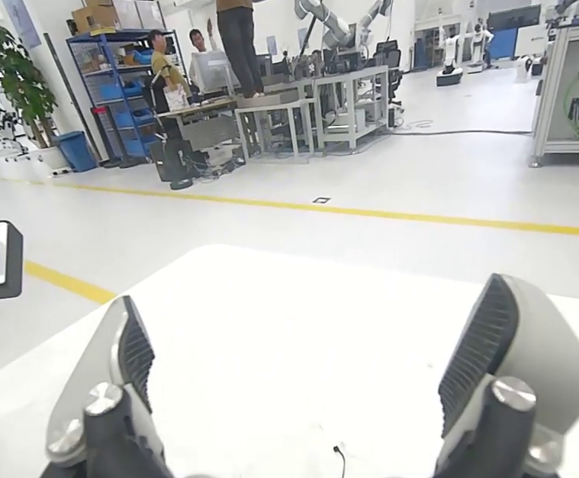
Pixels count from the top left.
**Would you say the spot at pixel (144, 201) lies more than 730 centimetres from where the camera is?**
No.

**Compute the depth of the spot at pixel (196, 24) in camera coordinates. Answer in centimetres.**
595.5 centimetres.

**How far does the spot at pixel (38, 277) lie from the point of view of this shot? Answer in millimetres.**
2368 millimetres.

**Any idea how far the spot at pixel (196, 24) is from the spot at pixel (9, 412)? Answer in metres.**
6.730 metres.

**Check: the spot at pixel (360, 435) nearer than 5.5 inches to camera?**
No.

